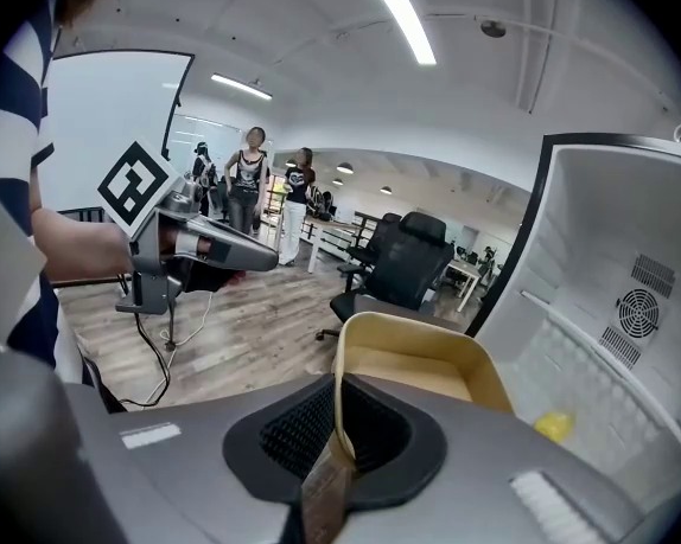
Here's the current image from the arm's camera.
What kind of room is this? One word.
Office
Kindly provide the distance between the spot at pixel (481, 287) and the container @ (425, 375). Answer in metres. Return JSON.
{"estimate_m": 4.69}
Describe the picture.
A gripper holds the edge of a yellowish tray beside an open white compartment, with another gripper, people, desks and black chairs in the room behind.
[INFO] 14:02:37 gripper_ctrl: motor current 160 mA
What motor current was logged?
160 mA
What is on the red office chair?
The office chair is black, not red.
